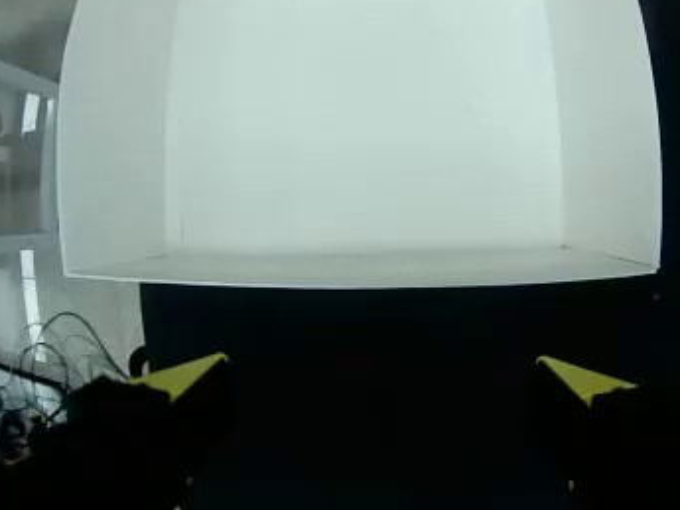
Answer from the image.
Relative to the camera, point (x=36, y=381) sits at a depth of 128.7 cm.
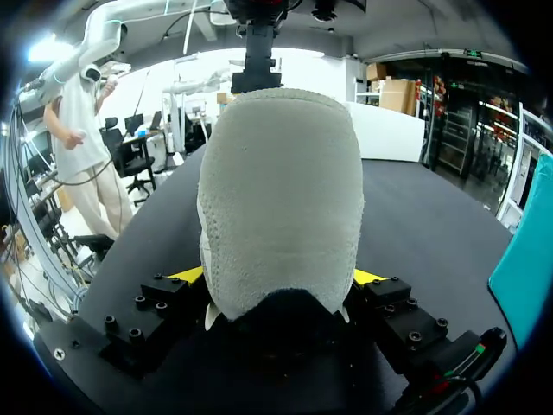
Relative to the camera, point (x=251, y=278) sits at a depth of 6.1 cm.
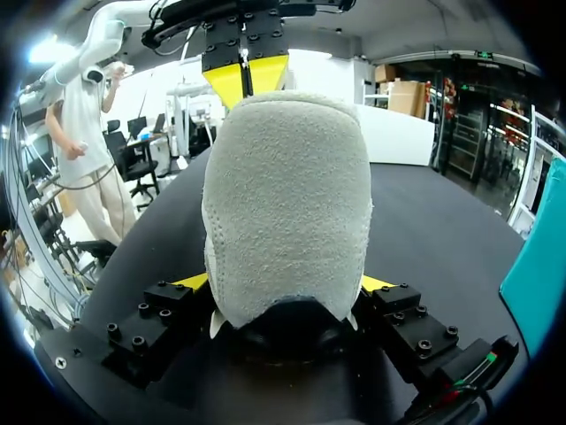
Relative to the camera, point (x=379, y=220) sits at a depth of 20.8 cm.
